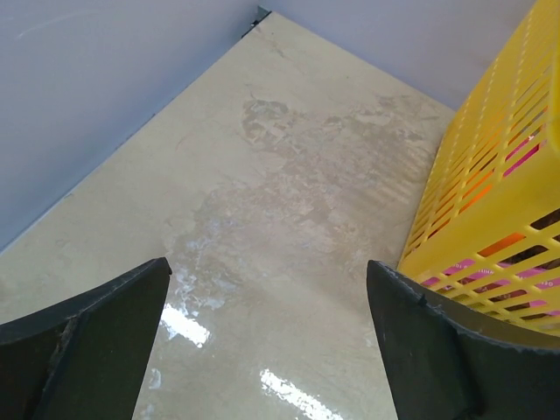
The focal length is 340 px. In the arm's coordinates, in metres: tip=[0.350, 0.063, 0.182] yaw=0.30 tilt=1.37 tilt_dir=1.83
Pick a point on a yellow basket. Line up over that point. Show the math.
Yellow basket: at (483, 245)
Going straight down, the gripper lands at: (235, 338)
Offset right in the picture ≈ 0.151 m
Offset up in the picture ≈ 0.040 m
Picture right, in the arm's axes = (cos(yaw), sin(yaw)) = (cos(0.30), sin(0.30)) = (0.955, 0.296)
Picture up, in the arm's axes = (-sin(yaw), cos(yaw)) = (-0.296, 0.955)
Move = offset right × picture right + offset up × picture up = 0.151 × (0.955, 0.296) + 0.040 × (-0.296, 0.955) = (0.132, 0.083) m
New position = tip + move = (0.350, 0.063) + (0.132, 0.083) = (0.482, 0.146) m
Length of the move = √(0.132² + 0.083²) = 0.156 m
Lined up to begin with (within 0.02 m)? 0.156 ≥ 0.02, so no
